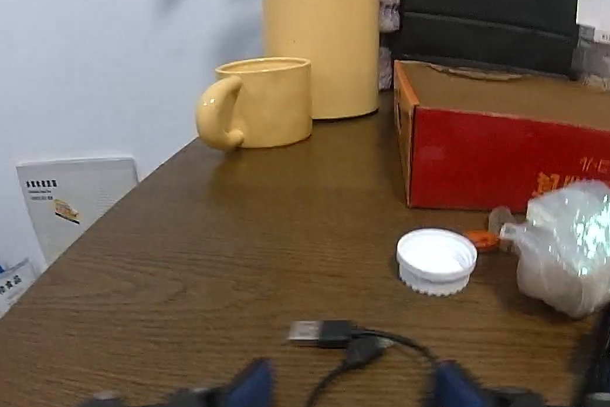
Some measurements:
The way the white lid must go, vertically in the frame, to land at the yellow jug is up.
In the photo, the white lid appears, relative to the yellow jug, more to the right.
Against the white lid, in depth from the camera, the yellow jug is farther.
